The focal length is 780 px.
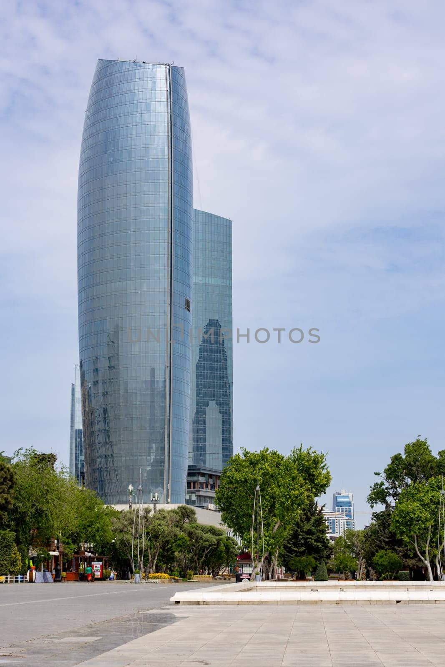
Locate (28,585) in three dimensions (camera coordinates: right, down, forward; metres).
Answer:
(-13.59, 17.67, 54.81)

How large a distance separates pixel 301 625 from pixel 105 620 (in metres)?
4.85

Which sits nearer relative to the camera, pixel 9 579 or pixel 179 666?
pixel 179 666

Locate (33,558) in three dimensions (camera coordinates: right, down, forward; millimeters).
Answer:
(-18012, 21491, 74562)

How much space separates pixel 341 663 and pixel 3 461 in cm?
6021

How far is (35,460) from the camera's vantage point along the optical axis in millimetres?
75688

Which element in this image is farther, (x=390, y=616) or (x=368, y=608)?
(x=368, y=608)

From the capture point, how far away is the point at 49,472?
238 ft

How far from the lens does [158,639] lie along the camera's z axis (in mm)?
14336

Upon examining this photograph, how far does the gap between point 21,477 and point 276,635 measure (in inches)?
2319

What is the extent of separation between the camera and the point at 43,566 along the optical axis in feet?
259

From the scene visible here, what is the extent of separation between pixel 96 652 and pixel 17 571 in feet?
194

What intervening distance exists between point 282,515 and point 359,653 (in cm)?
6880

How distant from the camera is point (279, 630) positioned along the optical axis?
1683 centimetres

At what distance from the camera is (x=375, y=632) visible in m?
15.8

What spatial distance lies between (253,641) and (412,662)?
400 cm

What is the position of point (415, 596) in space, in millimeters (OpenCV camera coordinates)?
(7230, 9861, 29281)

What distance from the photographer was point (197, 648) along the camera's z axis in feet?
42.8

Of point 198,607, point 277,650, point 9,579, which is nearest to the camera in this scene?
point 277,650

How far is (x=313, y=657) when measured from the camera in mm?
11727

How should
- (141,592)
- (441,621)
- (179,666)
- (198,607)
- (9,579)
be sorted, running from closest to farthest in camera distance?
(179,666) < (441,621) < (198,607) < (141,592) < (9,579)

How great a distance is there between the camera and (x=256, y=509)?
262 ft

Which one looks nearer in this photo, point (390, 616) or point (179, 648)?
point (179, 648)
